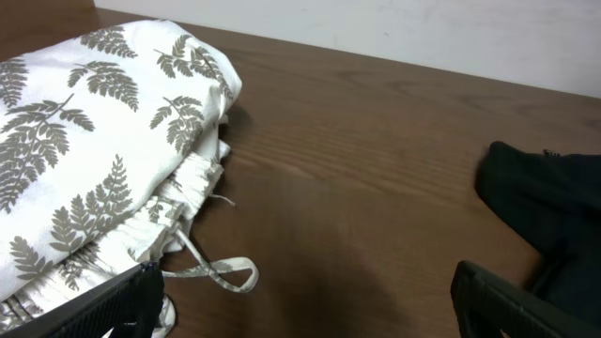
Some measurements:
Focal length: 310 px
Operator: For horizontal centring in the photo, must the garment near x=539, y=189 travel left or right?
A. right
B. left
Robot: B.
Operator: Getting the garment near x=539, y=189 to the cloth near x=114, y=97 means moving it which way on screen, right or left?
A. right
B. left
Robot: B.
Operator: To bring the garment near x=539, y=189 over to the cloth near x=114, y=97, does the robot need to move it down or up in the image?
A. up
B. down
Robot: A.
